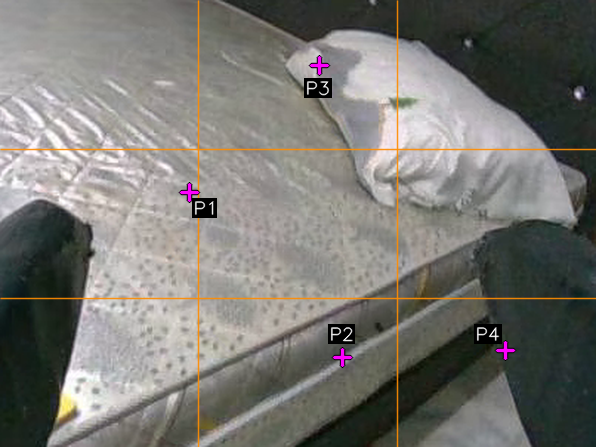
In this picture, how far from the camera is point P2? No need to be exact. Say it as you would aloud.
seventy-two centimetres
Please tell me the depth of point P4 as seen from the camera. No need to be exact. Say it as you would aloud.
ten centimetres
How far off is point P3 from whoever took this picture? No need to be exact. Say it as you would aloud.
one hundred twenty-one centimetres
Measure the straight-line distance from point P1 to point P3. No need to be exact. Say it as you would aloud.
fifty centimetres
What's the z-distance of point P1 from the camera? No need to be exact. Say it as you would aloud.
eighty-three centimetres
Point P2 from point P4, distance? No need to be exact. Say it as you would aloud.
sixty-three centimetres
